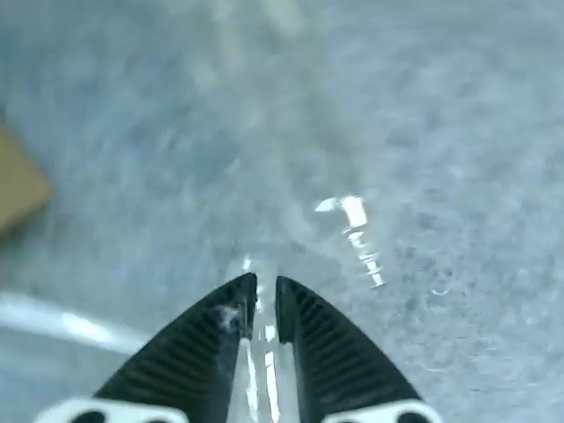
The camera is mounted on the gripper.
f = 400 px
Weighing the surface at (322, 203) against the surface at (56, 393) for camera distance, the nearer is the surface at (322, 203).
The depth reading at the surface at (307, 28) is 13.5cm.
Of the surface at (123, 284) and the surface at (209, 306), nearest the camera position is the surface at (209, 306).
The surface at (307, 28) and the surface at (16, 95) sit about 10.9cm from each other.
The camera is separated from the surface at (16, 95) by 15.1cm.
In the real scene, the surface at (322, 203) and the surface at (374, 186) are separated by 2.1cm, point to point.
